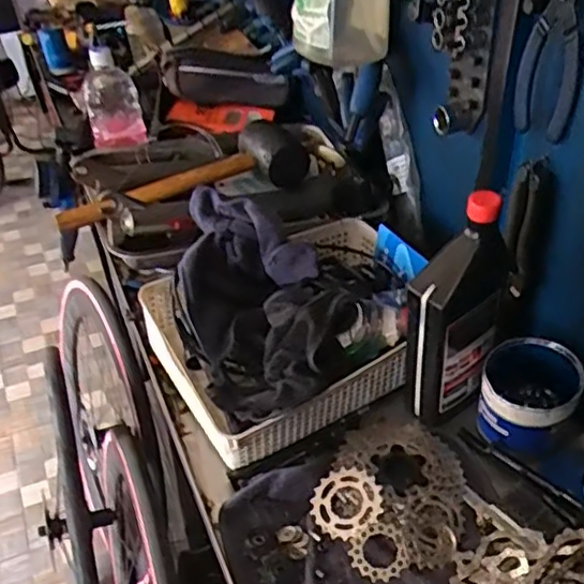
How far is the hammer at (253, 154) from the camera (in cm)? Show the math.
Edges: (55, 215), (310, 165)
Physical size across the line of sight ~ 34.5 cm
Size in pixels = sqrt((310 - 55)**2 + (215 - 165)**2) = 260 px
Focal length ~ 680 px
Depth = focal length * physical size / size in pixels = 680 * 34.5 / 260 = 90.2 cm
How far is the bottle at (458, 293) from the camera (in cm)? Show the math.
Edges: (469, 195), (440, 422)
Physical size across the line of sight ~ 23.7 cm
Size in pixels = sqrt((469 - 440)**2 + (422 - 195)**2) = 229 px
Depth = focal length * physical size / size in pixels = 680 * 23.7 / 229 = 70.4 cm
